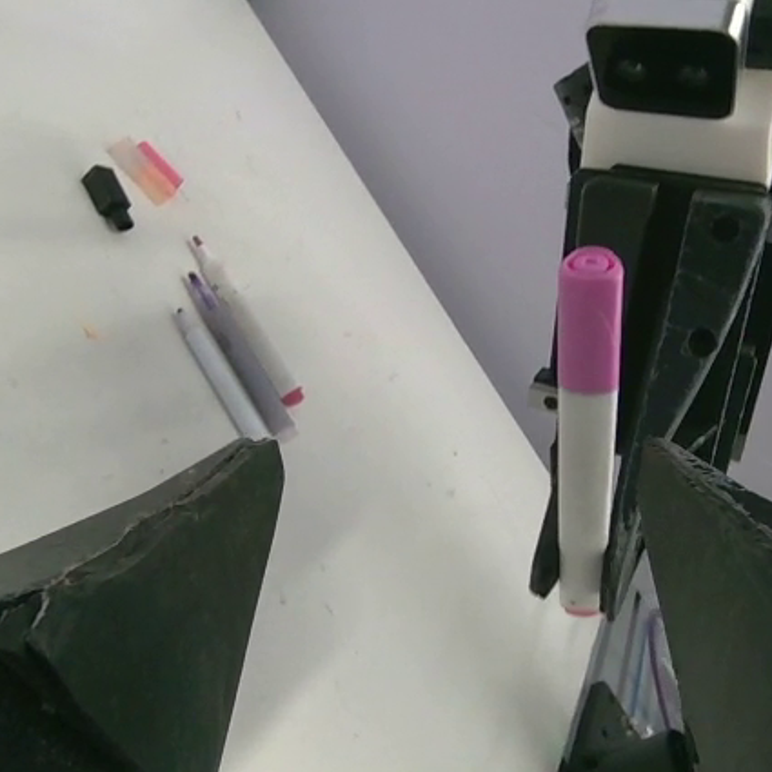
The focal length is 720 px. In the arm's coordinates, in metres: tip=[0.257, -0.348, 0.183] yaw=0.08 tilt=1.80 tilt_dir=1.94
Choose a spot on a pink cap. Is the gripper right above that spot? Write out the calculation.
Pink cap: at (589, 273)
Where the gripper would land: (8, 744)
Offset right in the picture ≈ -0.013 m (as if seen from straight overhead; perspective puts the point's pixel right of the landing spot)
Offset up in the picture ≈ 0.008 m
Picture right, in the arm's axes = (cos(yaw), sin(yaw)) = (cos(0.08), sin(0.08)) = (0.997, 0.080)
Picture up, in the arm's axes = (-sin(yaw), cos(yaw)) = (-0.080, 0.997)
Move = offset right * picture right + offset up * picture up = -0.013 * (0.997, 0.080) + 0.008 * (-0.080, 0.997) = (-0.014, 0.007) m
Goal = tip + move = (0.257, -0.348) + (-0.014, 0.007) = (0.243, -0.341) m
Length of the move = sqrt((-0.014)^2 + 0.007^2) = 0.016 m
Lined up (within 0.02 m)? 0.016 < 0.02, so yes
